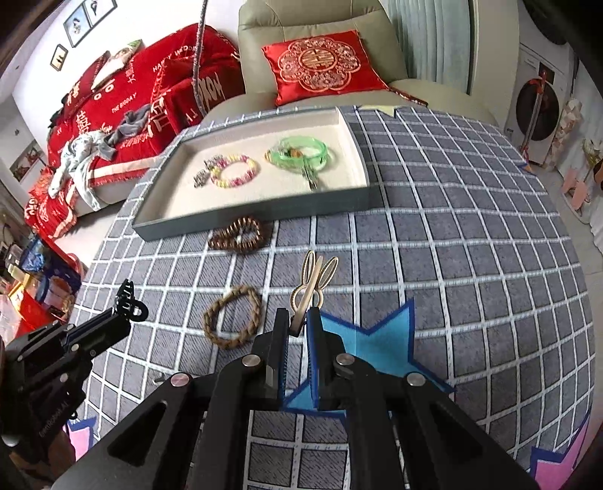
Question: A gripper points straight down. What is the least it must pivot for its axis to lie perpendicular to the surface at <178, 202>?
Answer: roughly 1°

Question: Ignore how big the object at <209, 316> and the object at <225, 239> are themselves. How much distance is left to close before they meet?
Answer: roughly 3.8 cm

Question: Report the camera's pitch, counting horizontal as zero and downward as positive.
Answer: roughly 54°

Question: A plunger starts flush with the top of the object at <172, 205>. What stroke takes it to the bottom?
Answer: roughly 3.0 cm

